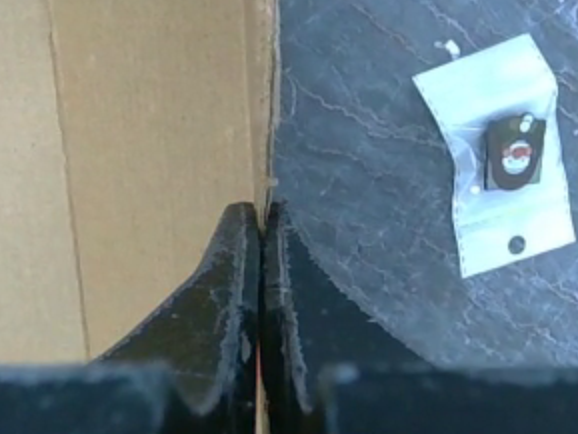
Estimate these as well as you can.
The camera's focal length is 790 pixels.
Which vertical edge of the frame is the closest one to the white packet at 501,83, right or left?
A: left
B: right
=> B
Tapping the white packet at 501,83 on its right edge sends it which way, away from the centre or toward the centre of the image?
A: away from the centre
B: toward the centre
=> B
